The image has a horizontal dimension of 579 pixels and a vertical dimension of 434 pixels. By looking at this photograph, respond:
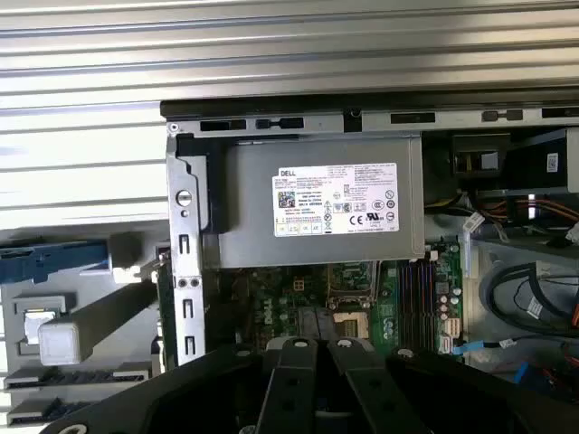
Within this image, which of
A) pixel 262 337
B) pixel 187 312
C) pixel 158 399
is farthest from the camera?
pixel 262 337

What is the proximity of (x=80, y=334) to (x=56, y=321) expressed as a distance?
2.0cm

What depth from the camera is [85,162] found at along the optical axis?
373 millimetres

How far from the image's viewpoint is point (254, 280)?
1.209 ft

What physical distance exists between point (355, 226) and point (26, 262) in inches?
8.58

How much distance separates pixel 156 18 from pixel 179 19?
0.080 feet

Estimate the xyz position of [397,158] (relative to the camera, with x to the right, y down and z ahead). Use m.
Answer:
(0.067, -0.039, 0.223)

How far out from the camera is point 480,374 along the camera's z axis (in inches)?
3.81

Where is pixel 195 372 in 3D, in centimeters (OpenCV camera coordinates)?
(-2.6, 4.2, 9.9)

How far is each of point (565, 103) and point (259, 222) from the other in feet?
0.65

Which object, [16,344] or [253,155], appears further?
[16,344]

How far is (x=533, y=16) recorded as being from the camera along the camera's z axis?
0.36 m

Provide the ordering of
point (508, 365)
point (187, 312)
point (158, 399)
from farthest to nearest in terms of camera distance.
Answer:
point (508, 365) → point (187, 312) → point (158, 399)

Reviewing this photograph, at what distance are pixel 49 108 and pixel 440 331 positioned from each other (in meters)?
0.47

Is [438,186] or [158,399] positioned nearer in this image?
[158,399]

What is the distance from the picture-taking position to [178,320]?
209mm

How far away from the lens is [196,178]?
8.14 inches

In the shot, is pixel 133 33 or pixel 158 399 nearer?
pixel 158 399

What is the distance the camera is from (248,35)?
1.203 feet

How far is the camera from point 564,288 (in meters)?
0.38

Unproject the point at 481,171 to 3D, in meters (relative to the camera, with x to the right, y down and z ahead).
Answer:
(0.122, -0.032, 0.226)

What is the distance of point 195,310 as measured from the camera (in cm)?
20.9
